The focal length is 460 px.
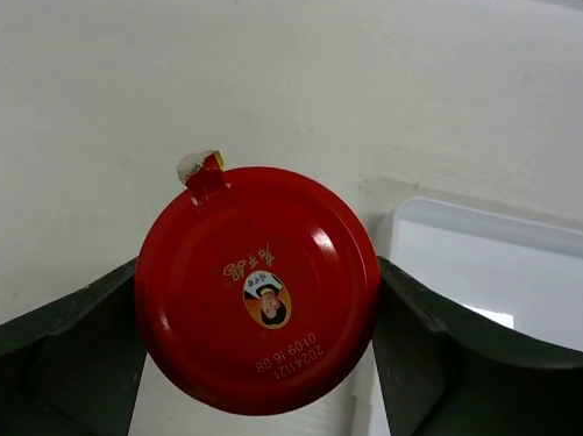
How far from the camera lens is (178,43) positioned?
14.07 inches

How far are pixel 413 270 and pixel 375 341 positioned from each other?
0.21 metres

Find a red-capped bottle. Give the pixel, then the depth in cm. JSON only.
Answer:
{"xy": [258, 288], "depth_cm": 11.7}

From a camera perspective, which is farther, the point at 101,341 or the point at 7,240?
the point at 7,240

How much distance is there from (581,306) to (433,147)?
0.529 feet

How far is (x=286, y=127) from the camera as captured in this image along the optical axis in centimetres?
35.1

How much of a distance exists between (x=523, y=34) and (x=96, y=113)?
1.198 feet

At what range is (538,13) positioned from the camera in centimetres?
40.8

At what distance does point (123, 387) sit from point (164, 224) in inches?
1.72

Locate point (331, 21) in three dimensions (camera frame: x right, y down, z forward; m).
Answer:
(0.033, -0.165, 0.379)

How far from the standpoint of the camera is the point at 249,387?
0.372ft

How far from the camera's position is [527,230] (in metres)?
0.32

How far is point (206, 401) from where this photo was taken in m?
0.12

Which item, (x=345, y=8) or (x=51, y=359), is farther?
(x=345, y=8)

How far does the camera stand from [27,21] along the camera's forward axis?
34.7 cm

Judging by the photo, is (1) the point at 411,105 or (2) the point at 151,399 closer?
(2) the point at 151,399

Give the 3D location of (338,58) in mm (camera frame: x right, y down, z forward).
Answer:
(38, -130, 371)

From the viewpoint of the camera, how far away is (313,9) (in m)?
0.38
